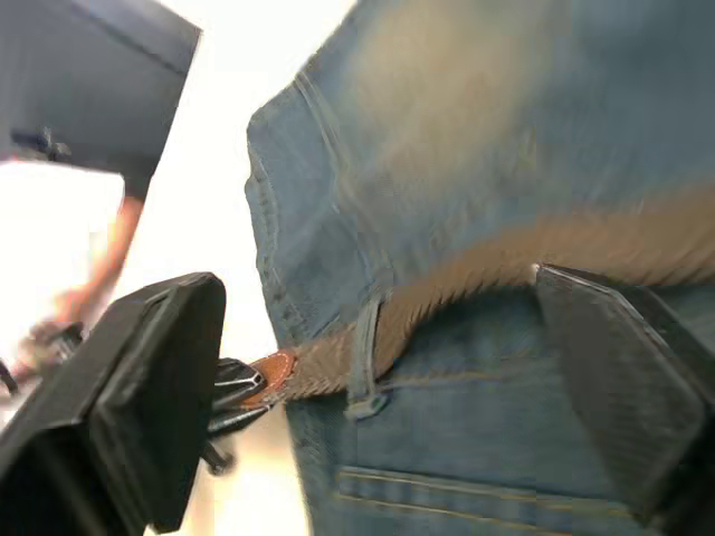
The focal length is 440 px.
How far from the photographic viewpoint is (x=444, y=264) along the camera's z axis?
18.7 centimetres

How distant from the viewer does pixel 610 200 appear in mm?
141

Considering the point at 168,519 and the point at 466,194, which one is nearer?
the point at 168,519

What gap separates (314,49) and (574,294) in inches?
13.26

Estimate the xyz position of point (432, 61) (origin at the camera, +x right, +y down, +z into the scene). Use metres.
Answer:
(0.042, -0.107, 0.232)

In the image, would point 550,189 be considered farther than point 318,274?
No

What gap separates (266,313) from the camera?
12.10 inches

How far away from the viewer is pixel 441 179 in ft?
0.670

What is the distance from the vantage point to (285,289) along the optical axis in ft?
0.933

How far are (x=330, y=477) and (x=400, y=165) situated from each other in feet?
0.511

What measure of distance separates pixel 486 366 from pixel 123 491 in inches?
4.84

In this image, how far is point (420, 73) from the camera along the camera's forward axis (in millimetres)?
238

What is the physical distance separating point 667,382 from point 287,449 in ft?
0.726

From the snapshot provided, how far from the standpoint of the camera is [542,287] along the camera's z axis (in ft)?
0.329

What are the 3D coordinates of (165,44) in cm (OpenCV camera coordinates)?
(-35.4, -41.4, 82.3)

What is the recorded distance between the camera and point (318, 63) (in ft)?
1.107

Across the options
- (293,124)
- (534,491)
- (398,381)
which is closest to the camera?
(534,491)

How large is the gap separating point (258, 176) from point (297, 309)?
14.6 cm

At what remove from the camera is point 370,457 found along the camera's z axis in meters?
0.184

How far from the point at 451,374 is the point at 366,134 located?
0.511 ft

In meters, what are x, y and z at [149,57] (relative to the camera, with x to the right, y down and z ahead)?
(-0.368, -0.371, 0.784)

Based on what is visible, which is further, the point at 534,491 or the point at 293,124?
the point at 293,124

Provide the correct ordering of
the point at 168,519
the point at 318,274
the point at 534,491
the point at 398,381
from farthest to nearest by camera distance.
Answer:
the point at 318,274 > the point at 398,381 > the point at 534,491 > the point at 168,519
